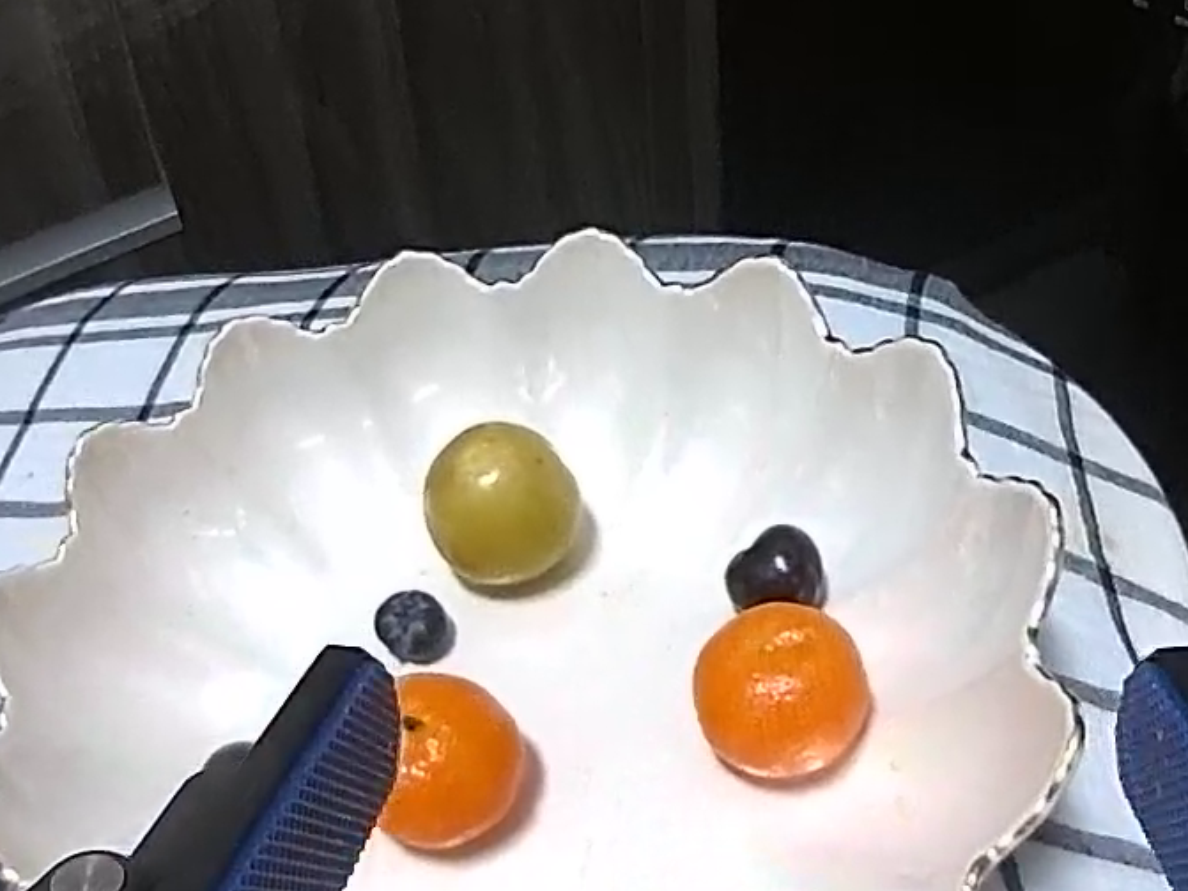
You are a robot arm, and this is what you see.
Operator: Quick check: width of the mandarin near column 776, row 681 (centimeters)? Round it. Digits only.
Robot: 4
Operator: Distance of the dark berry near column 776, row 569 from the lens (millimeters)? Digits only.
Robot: 305
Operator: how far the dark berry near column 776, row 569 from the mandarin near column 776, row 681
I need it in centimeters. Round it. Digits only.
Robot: 5
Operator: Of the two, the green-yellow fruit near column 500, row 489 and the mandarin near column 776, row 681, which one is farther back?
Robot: green-yellow fruit
